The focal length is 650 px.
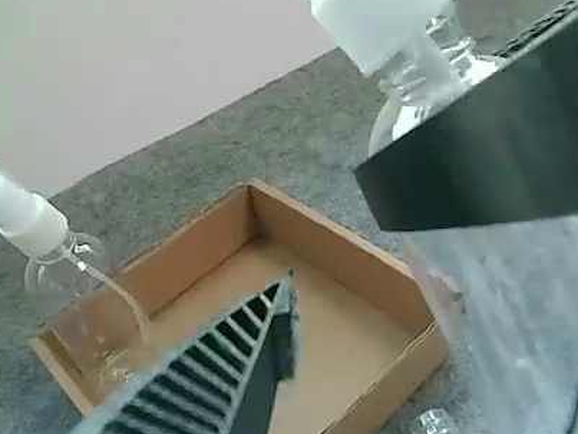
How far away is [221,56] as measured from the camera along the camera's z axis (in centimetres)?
52.3

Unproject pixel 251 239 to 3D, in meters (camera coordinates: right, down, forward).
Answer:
(-0.024, 0.014, 0.410)

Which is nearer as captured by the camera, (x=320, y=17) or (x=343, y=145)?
(x=320, y=17)

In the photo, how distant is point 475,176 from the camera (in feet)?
0.29

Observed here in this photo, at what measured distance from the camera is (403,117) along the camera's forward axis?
0.12 meters

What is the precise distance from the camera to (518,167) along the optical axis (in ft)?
0.27

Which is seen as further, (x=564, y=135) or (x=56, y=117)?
(x=56, y=117)

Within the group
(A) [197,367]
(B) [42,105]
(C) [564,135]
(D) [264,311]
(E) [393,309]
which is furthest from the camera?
(B) [42,105]

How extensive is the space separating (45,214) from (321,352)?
0.15m

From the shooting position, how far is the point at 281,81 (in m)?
0.55

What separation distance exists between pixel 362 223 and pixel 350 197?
27mm

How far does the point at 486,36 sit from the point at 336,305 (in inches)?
11.71

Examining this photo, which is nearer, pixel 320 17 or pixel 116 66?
pixel 320 17

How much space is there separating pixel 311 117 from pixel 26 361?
261 mm

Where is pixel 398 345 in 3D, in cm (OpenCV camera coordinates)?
(5.6, 6.6, 33.3)

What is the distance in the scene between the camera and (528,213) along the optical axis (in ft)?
0.28

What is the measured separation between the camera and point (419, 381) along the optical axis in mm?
309

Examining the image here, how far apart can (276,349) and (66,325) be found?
22.1cm

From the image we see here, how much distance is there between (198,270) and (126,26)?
0.20 m

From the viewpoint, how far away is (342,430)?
27.5cm

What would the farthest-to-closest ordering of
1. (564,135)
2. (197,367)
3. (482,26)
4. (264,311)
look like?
(482,26) > (264,311) > (197,367) > (564,135)

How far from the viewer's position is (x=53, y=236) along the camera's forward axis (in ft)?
0.92

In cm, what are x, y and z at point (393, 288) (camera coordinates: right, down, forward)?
(5.3, 3.6, 32.9)
